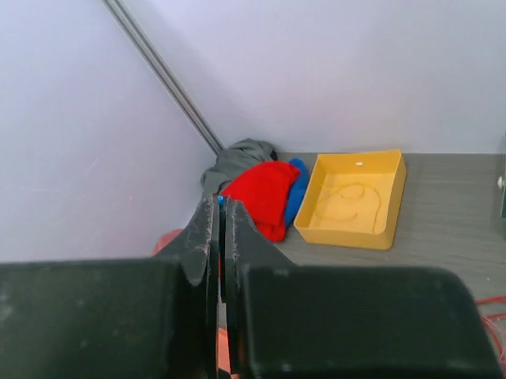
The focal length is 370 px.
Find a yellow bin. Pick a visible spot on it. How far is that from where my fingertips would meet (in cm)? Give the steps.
Where the fingertips would meet: at (225, 206), depth ≈ 14.9 cm
Yellow bin: at (349, 209), depth ≈ 78.0 cm
Forward = object depth - fingertip depth = 78.0 - 14.9 = 63.1 cm
Right of the fingertips ≈ 25.0 cm
Down from the fingertips ≈ 8.4 cm
Total distance = sqrt(forward^2 + right^2 + down^2) = sqrt(63.1^2 + 25.0^2 + 8.4^2) = 68.4 cm
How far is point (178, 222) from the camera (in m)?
1.05
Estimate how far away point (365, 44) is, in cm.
66.3
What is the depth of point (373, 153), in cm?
77.6
